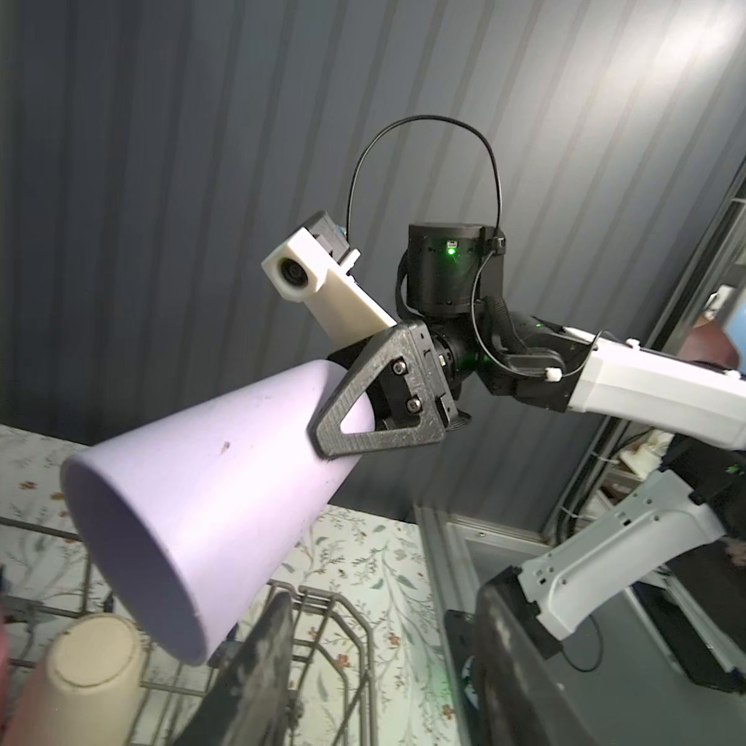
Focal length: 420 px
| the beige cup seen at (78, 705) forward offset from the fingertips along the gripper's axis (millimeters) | 88 |
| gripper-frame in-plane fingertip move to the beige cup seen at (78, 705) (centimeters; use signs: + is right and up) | -19.0, -20.5 |
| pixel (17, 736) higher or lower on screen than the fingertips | lower |
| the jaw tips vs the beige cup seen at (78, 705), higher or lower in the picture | higher |
